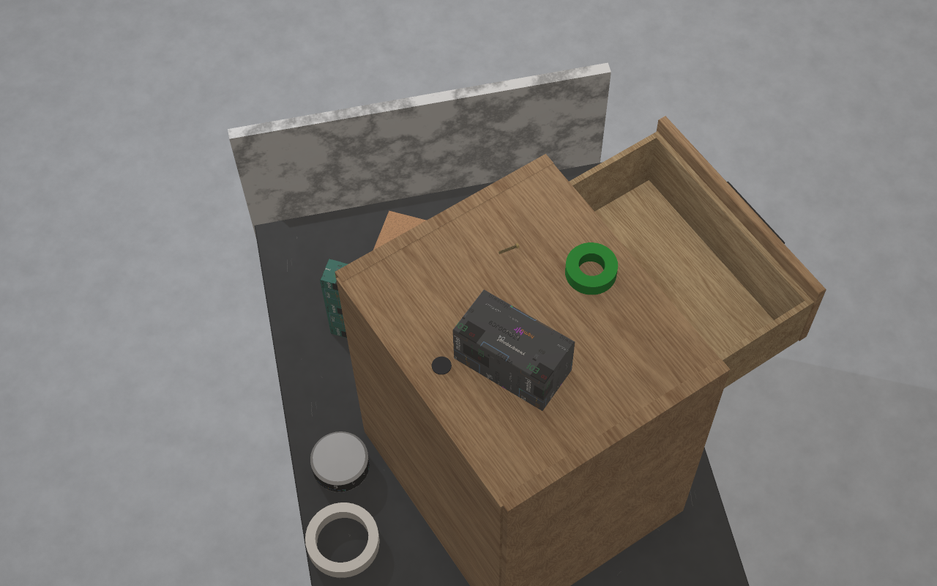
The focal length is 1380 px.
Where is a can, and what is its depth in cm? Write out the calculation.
Position in the image: (340, 461)
Edge pixels: (333, 433), (347, 490)
Apparent size = sqrt((347 - 333)**2 + (490 - 433)**2) = 59 px
Real size ~ 8.8 cm
Depth = focal length * real size / apparent size = 1380 * 8.8 / 59 = 205.8 cm
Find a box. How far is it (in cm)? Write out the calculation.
Position in the image: (513, 349)
Edge pixels: (461, 318), (564, 379)
Apparent size = sqrt((564 - 461)**2 + (379 - 318)**2) = 120 px
Real size ~ 13.7 cm
Depth = focal length * real size / apparent size = 1380 * 13.7 / 120 = 157.6 cm
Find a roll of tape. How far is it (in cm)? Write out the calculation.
Position in the image: (596, 256)
Edge pixels: (565, 268), (617, 268)
Apparent size = 617 - 565 = 52 px
Real size ~ 6.3 cm
Depth = focal length * real size / apparent size = 1380 * 6.3 / 52 = 167.2 cm
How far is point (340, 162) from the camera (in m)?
2.315
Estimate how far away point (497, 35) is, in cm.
340.2
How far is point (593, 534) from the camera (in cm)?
182.3
